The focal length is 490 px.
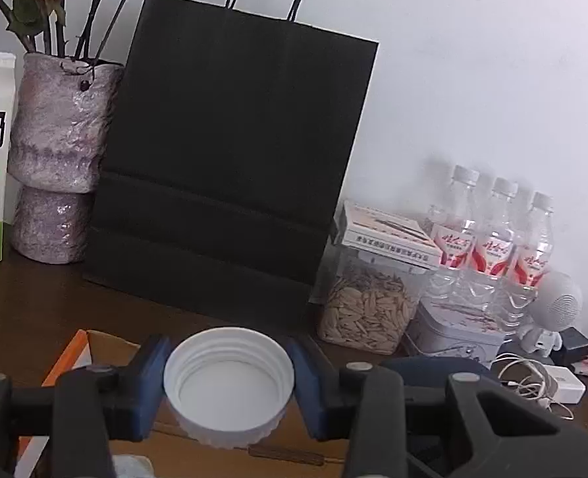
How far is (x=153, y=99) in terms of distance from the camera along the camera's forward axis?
48.1cm

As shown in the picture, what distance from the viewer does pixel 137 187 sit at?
502mm

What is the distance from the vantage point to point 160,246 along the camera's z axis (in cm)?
51.7

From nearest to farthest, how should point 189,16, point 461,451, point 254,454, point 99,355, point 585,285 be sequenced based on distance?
1. point 461,451
2. point 99,355
3. point 254,454
4. point 189,16
5. point 585,285

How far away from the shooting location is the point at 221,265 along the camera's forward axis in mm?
521

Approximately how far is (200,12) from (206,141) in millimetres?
137

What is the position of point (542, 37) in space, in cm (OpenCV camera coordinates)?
(34.5, -26.4, 56.5)

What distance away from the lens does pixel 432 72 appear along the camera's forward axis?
0.579 m

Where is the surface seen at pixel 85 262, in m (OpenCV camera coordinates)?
(-0.232, 0.028, 0.518)

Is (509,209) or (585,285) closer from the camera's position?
(509,209)

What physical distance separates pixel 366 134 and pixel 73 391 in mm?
555

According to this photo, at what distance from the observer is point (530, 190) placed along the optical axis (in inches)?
24.31

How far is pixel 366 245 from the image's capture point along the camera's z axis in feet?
1.506

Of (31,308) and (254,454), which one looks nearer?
(254,454)

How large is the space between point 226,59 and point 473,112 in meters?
0.324

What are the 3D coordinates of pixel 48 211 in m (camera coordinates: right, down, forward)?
(-0.277, -0.031, 0.509)

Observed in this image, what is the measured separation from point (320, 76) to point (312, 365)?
16.05 inches

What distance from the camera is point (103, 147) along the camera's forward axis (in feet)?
1.665

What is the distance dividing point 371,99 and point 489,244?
0.769 feet

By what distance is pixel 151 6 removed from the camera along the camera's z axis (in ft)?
1.502

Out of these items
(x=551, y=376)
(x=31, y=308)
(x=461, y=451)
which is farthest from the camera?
(x=551, y=376)

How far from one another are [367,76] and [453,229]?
23.2 cm

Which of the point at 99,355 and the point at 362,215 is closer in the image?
the point at 99,355
